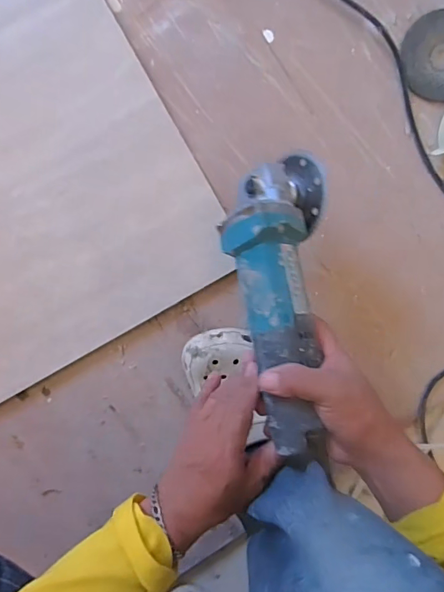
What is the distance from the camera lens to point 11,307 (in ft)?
1.846

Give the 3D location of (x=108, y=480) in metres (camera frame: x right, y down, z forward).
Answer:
(-0.152, 0.248, 0.581)

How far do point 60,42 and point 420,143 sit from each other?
0.455 meters

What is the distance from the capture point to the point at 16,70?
0.559 metres

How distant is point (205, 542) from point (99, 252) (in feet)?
1.346

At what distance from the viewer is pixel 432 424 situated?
55.9 centimetres

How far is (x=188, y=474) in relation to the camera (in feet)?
1.182

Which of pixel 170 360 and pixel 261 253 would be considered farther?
pixel 170 360

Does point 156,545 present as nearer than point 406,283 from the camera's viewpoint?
Yes

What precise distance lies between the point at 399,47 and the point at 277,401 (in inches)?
17.64

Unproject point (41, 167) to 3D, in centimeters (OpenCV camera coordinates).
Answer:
(-22.3, -15.8, 56.3)

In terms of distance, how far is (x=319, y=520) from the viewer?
0.827 feet

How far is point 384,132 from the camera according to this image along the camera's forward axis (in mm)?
529

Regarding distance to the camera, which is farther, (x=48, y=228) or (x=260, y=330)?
(x=48, y=228)

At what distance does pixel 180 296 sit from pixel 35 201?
0.705 feet

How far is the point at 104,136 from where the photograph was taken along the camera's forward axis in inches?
22.00

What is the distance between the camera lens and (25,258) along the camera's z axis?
0.561 metres

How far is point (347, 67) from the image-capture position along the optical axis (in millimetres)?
536

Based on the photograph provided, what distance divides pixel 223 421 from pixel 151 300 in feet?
0.754

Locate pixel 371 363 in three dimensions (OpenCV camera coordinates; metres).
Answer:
(0.192, 0.087, 0.549)

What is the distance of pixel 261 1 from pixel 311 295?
0.356 metres
